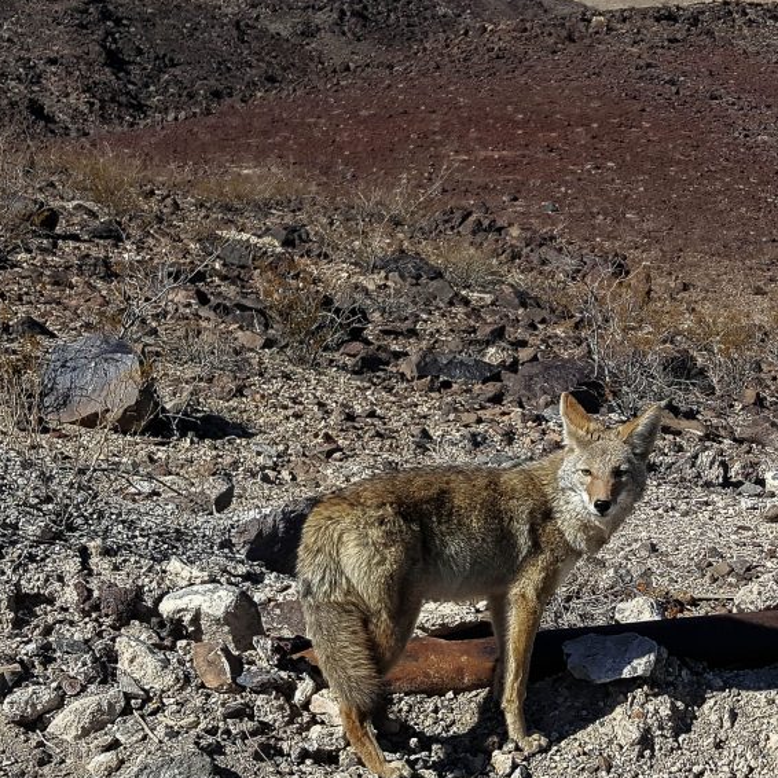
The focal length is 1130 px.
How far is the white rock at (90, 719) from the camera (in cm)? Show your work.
Edge pixels: (46, 733), (124, 695)
Physical span ~ 30.2 cm
Span in pixels = sqrt((124 - 46)**2 + (733 - 695)**2) = 87 px
Depth = focal length * physical span / span in pixels = 1130 * 30.2 / 87 = 392.3 cm
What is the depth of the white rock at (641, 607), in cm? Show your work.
Edge pixels: (613, 616), (662, 610)
Physical span ~ 24.1 cm
Span in pixels = sqrt((662 - 613)**2 + (616 - 610)**2) = 49 px
Depth = focal length * physical span / span in pixels = 1130 * 24.1 / 49 = 555.8 cm
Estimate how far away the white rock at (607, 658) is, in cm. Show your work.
Edge pixels: (564, 658), (663, 656)
Physical span ~ 37.7 cm
Span in pixels = sqrt((663 - 564)**2 + (658 - 656)**2) = 99 px
Depth = focal length * physical span / span in pixels = 1130 * 37.7 / 99 = 430.3 cm
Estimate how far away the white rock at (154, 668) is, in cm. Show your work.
Edge pixels: (116, 638), (176, 690)
Physical span ~ 29.8 cm
Span in pixels = sqrt((176 - 116)**2 + (690 - 638)**2) = 79 px
Depth = focal length * physical span / span in pixels = 1130 * 29.8 / 79 = 426.3 cm
